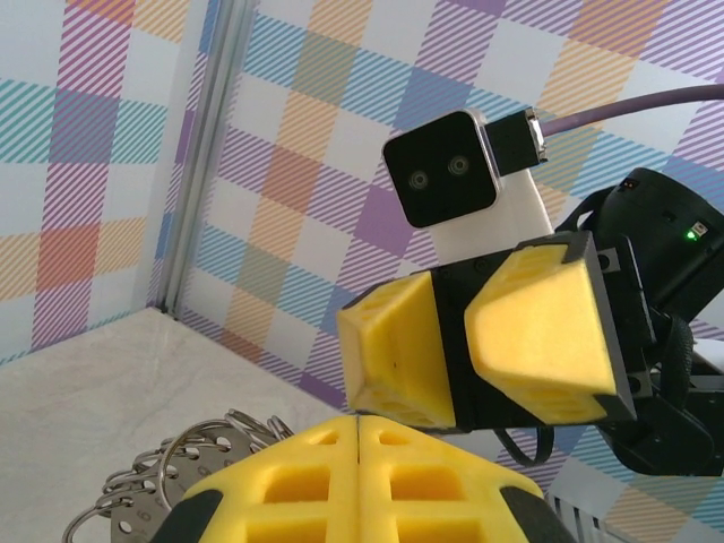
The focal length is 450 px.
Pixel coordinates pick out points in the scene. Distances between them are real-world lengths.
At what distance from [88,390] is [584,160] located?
0.710m

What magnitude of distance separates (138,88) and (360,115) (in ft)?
1.015

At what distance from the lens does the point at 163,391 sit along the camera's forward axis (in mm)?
607

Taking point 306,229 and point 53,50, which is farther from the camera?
point 306,229

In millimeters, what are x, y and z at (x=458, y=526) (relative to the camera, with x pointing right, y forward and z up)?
(14, 59, -34)

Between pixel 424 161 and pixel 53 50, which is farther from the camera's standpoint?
pixel 53 50

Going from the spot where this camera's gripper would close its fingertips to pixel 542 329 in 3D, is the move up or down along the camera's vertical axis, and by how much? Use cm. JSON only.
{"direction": "up", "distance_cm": 2.2}

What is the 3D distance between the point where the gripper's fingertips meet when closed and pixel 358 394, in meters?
0.033

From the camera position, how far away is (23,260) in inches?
21.50

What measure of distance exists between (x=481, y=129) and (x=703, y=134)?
0.530m

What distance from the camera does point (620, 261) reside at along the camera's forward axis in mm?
165

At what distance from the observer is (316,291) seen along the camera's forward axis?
75.5 centimetres

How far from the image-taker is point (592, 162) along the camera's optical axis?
0.580 metres

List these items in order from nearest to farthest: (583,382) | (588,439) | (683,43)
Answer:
(583,382) < (683,43) < (588,439)

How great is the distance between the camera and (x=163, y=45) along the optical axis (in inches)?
23.77

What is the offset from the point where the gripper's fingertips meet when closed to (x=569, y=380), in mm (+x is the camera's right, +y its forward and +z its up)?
(49, 9, 10)

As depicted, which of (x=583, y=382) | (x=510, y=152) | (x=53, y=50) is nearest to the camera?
(x=583, y=382)

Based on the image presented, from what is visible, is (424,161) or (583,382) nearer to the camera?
(583,382)

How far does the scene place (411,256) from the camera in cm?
68.8

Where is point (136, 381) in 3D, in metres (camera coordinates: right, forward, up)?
(-0.302, 0.607, -0.150)

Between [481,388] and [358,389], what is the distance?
69 mm

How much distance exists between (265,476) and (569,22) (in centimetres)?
66.0

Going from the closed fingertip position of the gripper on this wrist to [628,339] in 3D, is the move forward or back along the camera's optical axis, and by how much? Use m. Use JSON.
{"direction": "forward", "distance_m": 0.064}

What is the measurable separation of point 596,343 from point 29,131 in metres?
0.595

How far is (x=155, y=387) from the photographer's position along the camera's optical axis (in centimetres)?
61.1

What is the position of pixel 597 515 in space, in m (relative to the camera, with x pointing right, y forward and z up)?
(0.372, 0.675, -0.372)

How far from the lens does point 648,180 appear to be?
21.7 centimetres
